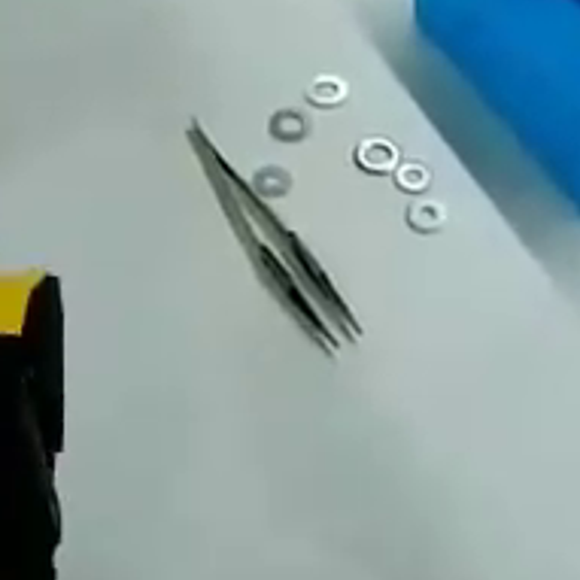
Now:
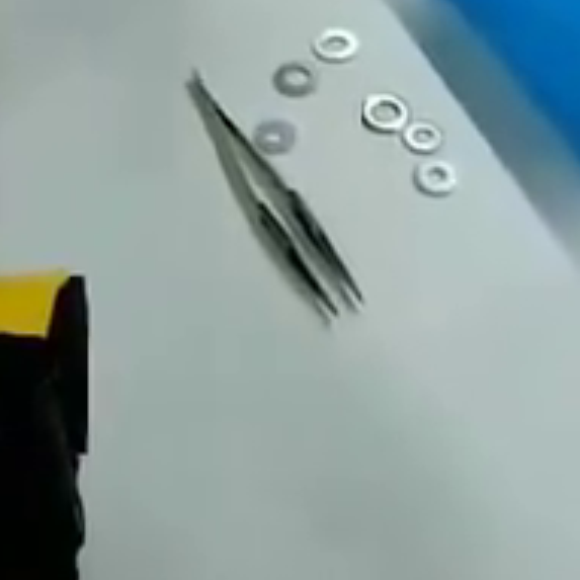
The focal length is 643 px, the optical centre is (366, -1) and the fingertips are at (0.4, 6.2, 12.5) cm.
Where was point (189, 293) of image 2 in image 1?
[195, 330]
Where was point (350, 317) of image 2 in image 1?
[350, 350]
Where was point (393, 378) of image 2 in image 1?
[388, 407]
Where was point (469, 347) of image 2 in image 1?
[462, 375]
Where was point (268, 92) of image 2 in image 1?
[264, 138]
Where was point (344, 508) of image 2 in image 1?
[347, 530]
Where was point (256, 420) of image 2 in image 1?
[262, 449]
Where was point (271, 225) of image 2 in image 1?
[272, 264]
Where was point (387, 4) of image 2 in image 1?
[376, 50]
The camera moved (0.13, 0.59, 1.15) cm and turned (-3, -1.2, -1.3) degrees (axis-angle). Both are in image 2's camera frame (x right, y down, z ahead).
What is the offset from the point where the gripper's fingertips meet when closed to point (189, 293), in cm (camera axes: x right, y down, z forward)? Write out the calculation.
In image 1: (195, 330)
Lens distortion: too large to triangulate
Estimated depth ≈ 19.1 cm
Right of the camera ≈ -5.8 cm
Down from the camera ≈ 9.7 cm
From the fingertips = (right, down, depth) - fingertips = (-5.8, 9.7, 19.1) - (0.4, 6.2, 12.5) = (-6.2, 3.5, 6.6) cm
Would closing now pinch that exact spot? no
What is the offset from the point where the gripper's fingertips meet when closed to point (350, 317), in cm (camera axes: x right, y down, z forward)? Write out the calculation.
In image 1: (350, 350)
Lens distortion: too large to triangulate
Estimated depth ≈ 18.7 cm
Right of the camera ≈ -0.5 cm
Down from the camera ≈ 10.1 cm
From the fingertips = (right, down, depth) - fingertips = (-0.5, 10.1, 18.7) - (0.4, 6.2, 12.5) = (-0.9, 3.9, 6.2) cm
Would closing now pinch that exact spot? no
